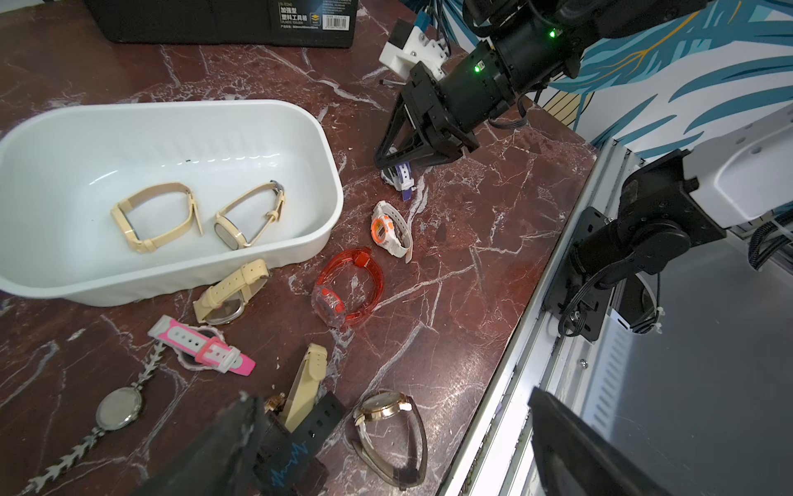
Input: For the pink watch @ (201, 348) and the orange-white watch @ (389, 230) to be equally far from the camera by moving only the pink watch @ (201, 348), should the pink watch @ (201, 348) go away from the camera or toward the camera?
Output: Away from the camera
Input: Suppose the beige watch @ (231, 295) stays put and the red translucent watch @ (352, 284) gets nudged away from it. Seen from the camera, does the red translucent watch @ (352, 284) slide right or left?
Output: Right
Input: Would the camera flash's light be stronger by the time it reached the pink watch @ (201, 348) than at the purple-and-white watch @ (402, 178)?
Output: Yes
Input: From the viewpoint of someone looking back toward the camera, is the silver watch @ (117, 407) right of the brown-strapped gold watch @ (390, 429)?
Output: Yes
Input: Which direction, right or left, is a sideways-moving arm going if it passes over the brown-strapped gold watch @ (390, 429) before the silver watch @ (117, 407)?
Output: Left
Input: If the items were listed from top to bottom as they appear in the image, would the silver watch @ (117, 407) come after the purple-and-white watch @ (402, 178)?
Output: Yes
